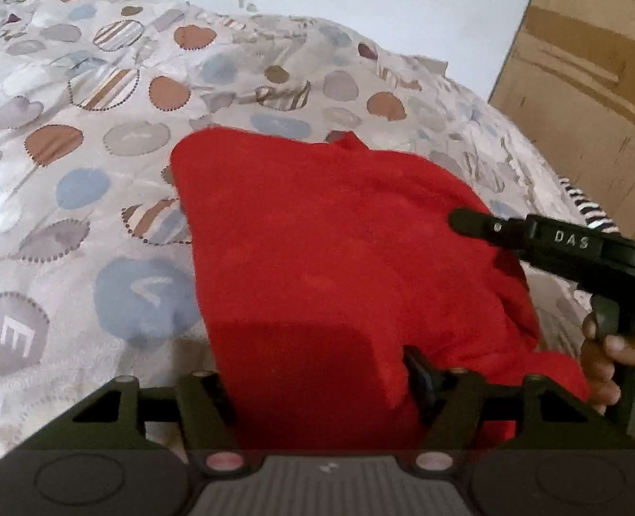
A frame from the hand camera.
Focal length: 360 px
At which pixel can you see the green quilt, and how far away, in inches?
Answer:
I can't see the green quilt here.
Find a pale cream quilt. Give the pixel, then the depth in inches.
Answer:
62,141, 10 inches
